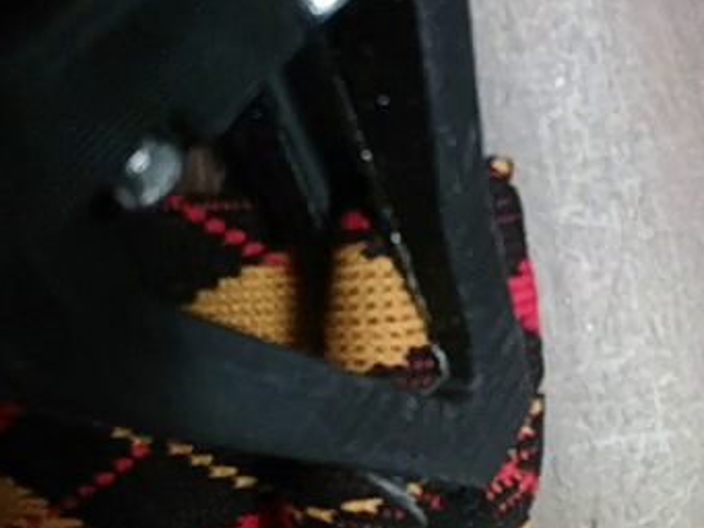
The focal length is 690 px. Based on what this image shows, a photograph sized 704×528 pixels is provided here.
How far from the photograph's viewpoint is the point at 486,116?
0.11 m

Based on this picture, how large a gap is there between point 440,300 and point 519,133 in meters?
0.04

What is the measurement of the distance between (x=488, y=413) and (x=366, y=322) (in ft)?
0.06

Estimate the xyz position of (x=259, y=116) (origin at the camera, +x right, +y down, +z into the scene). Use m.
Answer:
(-0.012, -0.018, 0.085)

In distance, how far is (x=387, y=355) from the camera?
0.08 meters

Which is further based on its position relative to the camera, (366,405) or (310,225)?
(310,225)

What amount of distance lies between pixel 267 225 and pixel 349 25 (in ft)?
0.12

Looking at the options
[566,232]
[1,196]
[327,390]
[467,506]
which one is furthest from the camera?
[566,232]

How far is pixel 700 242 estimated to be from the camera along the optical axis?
0.362 ft

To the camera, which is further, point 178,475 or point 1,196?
point 178,475

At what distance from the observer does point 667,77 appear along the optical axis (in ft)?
0.36

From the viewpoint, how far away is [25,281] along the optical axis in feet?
0.13

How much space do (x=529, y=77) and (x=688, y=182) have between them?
3.4cm

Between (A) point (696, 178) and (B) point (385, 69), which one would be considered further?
(A) point (696, 178)

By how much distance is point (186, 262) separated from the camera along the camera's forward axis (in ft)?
0.31

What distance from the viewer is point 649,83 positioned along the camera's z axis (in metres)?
0.11

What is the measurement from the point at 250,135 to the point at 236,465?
0.04 m

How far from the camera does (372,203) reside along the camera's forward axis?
8.2cm

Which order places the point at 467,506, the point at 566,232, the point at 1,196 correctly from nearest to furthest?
the point at 1,196
the point at 467,506
the point at 566,232

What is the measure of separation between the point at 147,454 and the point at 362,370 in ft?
0.11

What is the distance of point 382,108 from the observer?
2.83 inches

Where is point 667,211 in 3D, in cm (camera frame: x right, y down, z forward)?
(5.4, -0.8, 11.0)

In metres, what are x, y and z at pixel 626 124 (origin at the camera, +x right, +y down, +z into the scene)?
(0.046, -0.023, 0.109)
